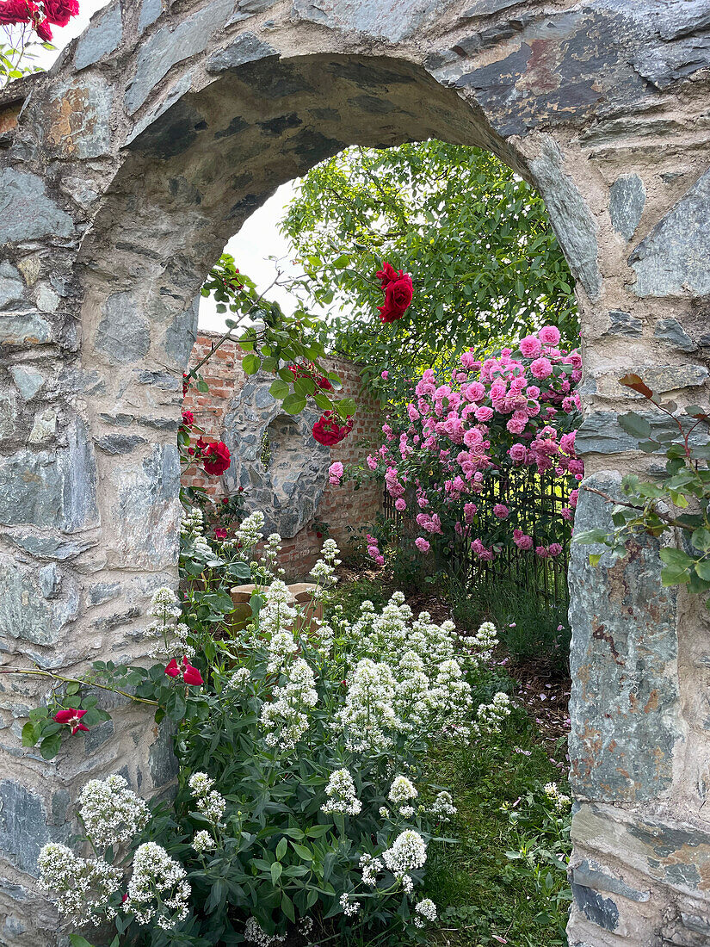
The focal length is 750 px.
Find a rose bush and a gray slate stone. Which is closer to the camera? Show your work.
Rose bush: pixel (485, 448), depth ≈ 368.0 cm
Gray slate stone: pixel (622, 665), depth ≈ 157.0 cm
Comparison: 157.0 < 368.0
Closer: gray slate stone
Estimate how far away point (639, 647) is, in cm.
156.2
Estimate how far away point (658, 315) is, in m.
1.560
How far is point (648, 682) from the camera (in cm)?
155.5
